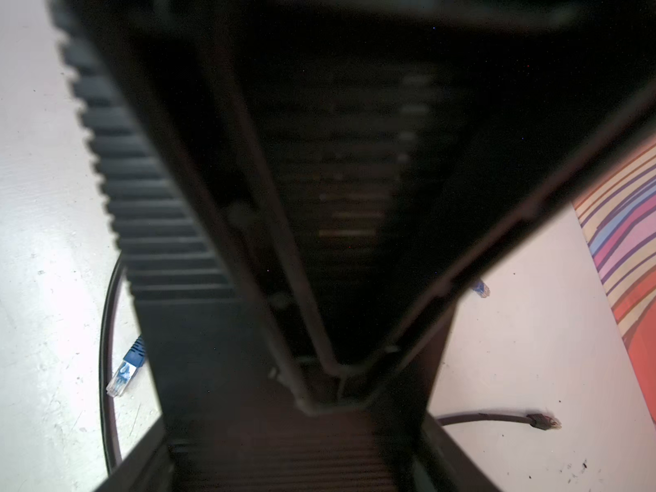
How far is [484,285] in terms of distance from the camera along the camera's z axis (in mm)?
343

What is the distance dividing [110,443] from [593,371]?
548 mm

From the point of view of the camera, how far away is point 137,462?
59mm

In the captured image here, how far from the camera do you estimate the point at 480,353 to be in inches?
13.25

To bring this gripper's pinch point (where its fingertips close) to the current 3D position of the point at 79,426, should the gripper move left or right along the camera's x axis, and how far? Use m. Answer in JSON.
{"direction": "left", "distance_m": 0.163}

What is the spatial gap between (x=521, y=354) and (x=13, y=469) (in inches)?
18.96

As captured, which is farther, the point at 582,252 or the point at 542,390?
the point at 582,252

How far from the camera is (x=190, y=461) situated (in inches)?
2.67

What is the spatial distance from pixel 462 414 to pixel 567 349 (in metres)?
0.187

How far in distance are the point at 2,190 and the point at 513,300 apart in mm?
514

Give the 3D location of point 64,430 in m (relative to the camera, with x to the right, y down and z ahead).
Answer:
(-0.186, 0.122, 0.171)

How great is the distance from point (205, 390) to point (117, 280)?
0.621 feet

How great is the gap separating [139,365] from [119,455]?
0.200 feet

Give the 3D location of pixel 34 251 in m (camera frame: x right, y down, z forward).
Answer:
(-0.218, 0.004, 0.176)

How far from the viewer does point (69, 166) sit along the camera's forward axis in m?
0.192

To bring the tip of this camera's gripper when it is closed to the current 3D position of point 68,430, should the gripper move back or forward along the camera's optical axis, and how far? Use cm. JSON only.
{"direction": "forward", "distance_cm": 7.8}

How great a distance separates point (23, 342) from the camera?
16.7cm

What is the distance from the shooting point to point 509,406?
1.124 ft

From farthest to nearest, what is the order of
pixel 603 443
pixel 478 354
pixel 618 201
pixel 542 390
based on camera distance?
pixel 618 201 → pixel 603 443 → pixel 542 390 → pixel 478 354

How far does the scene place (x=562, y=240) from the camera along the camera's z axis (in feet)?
1.401

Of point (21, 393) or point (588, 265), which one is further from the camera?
point (588, 265)

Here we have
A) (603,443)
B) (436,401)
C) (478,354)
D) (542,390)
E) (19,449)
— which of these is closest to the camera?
(19,449)

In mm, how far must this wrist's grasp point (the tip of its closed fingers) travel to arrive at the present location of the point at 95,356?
185

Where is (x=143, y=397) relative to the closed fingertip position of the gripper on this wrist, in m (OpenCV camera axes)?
(-0.127, 0.058, 0.100)

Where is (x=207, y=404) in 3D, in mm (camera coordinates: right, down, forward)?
(-29, 36, 63)

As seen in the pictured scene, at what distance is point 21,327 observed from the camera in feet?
0.550
